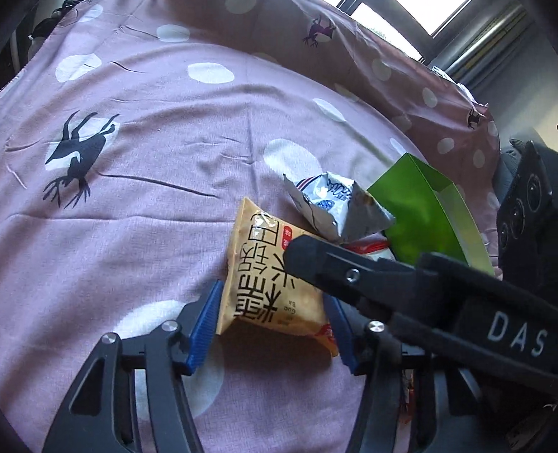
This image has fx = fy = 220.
Give me the direct distance from the mauve bedsheet at (133, 209) to the surface at (265, 241). A rough figure will do.
8 cm
Give me the direct distance from the surface at (387, 149) to the yellow rice-cracker packet at (267, 277). A rough figure will do.
37 cm
Give me the direct distance from the surface at (272, 137) to the surface at (159, 320). A rough figure will do.
19 cm
Give me the direct distance from the surface at (265, 206) to the surface at (204, 107). A rough figure will do.
12 cm
How far is the yellow rice-cracker packet at (267, 277) from me, looking through this camera? A rough figure will do.
10 cm
For the surface at (197, 107) and the mauve bedsheet at (133, 209), how much farther from the camera is the first? A rough figure will do.
7 cm
